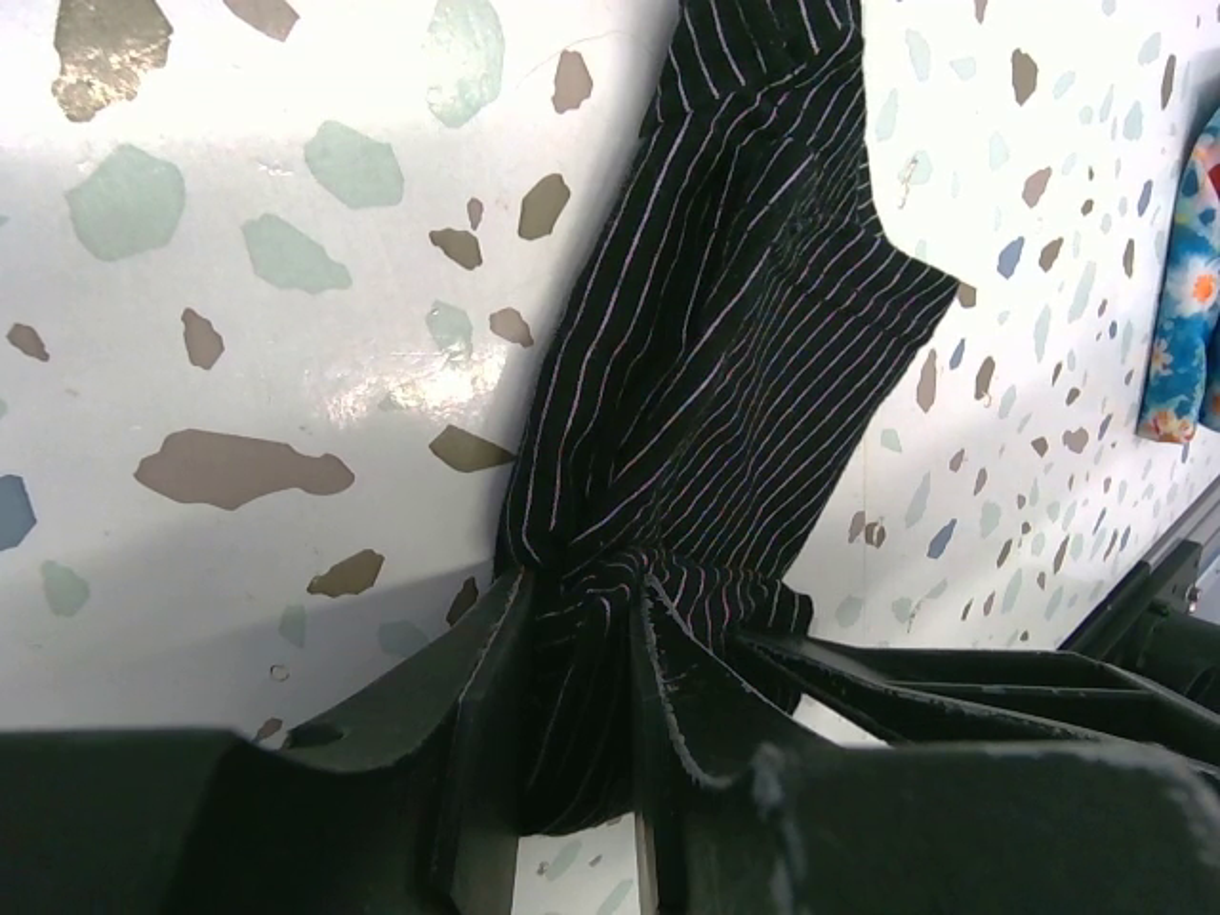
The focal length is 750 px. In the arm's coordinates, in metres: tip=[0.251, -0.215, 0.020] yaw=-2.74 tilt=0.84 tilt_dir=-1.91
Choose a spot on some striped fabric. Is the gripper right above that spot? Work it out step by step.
Striped fabric: pixel (748, 315)
Going straight down, the gripper lands at: (581, 586)
Offset right in the picture ~ 0.038 m
Offset up in the picture ~ 0.052 m
Picture right, in the arm's axes = (cos(yaw), sin(yaw)) = (cos(-2.74), sin(-2.74)) = (-0.920, -0.391)
Picture up, in the arm's axes = (-sin(yaw), cos(yaw)) = (0.391, -0.920)
Move = offset right * picture right + offset up * picture up = 0.038 * (-0.920, -0.391) + 0.052 * (0.391, -0.920) = (-0.015, -0.063) m
Target = tip + move = (0.251, -0.215) + (-0.015, -0.063) = (0.236, -0.278) m
Length of the move = sqrt((-0.015)**2 + (-0.063)**2) = 0.065 m
Lined up (within 0.02 m)? 0.065 >= 0.02, so no
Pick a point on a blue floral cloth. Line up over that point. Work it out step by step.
Blue floral cloth: pixel (1184, 366)
Going straight down, the gripper lands at: (581, 586)
Offset right in the picture ~ 0.366 m
Offset up in the picture ~ 0.016 m
Picture right, in the arm's axes = (cos(yaw), sin(yaw)) = (cos(-2.74), sin(-2.74)) = (-0.920, -0.391)
Picture up, in the arm's axes = (-sin(yaw), cos(yaw)) = (0.391, -0.920)
Move = offset right * picture right + offset up * picture up = 0.366 * (-0.920, -0.391) + 0.016 * (0.391, -0.920) = (-0.330, -0.158) m
Target = tip + move = (0.251, -0.215) + (-0.330, -0.158) = (-0.079, -0.373) m
Length of the move = sqrt((-0.330)**2 + (-0.158)**2) = 0.366 m
Lined up to begin with (within 0.02 m)? 0.366 >= 0.02, so no
